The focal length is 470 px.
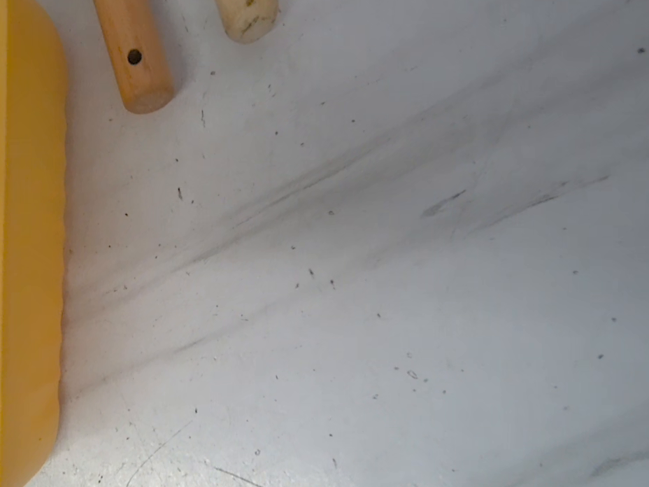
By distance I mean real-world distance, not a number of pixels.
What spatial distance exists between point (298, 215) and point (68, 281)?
0.111m

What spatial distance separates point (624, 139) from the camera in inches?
8.07

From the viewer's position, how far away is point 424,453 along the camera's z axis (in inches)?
7.93

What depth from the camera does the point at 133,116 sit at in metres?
0.203

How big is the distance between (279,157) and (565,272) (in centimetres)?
11.4

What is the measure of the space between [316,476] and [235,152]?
134mm

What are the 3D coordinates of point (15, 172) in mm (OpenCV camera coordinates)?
(-106, -24, 144)

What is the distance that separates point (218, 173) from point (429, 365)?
11.3cm

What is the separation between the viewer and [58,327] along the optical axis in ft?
0.618

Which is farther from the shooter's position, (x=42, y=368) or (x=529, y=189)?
(x=529, y=189)

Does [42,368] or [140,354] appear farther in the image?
[140,354]

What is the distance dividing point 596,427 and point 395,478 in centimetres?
7.3

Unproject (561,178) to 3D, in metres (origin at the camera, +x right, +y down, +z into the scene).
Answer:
(0.082, -0.021, 0.205)

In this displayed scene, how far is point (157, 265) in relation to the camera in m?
0.202

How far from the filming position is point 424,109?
204 mm

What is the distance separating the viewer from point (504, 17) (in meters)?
0.205

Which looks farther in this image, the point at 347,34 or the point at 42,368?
the point at 347,34

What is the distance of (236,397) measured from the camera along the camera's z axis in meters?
0.201

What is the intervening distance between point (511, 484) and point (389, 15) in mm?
176

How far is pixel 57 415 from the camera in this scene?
0.630 feet

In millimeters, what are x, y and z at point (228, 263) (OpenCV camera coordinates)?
(-42, 8, 202)
